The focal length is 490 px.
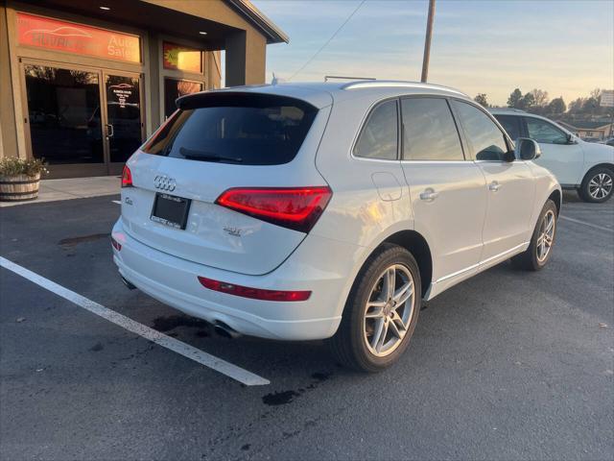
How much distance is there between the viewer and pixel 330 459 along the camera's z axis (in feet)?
7.95

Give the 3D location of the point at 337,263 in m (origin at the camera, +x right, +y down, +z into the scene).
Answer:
(0.17, 0.18, 2.69)

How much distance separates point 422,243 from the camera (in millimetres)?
3373

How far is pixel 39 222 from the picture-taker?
6961 millimetres

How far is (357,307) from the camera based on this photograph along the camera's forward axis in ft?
9.46

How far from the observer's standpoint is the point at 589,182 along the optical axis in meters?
10.9

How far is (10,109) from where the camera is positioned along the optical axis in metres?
9.99

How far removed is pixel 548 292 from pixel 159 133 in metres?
3.91

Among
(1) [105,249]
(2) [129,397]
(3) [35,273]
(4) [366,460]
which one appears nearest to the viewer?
(4) [366,460]

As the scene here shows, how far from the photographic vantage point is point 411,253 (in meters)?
3.40

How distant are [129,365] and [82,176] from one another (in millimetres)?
9496

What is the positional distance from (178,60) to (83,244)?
8.71 meters

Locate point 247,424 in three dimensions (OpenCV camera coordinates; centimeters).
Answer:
(-32, 105, 267)

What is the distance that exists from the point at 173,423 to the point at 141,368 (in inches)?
26.2

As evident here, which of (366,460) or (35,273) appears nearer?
(366,460)

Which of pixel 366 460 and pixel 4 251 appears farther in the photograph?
pixel 4 251

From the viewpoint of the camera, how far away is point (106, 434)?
101 inches

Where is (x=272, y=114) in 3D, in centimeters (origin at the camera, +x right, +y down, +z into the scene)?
(-20, -69, 293)

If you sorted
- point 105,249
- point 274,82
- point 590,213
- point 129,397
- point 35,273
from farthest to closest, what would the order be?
1. point 590,213
2. point 105,249
3. point 35,273
4. point 274,82
5. point 129,397

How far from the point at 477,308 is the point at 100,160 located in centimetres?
1021

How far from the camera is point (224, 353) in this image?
3438mm

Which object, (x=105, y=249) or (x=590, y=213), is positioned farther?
(x=590, y=213)

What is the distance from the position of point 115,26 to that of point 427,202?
10.8 metres
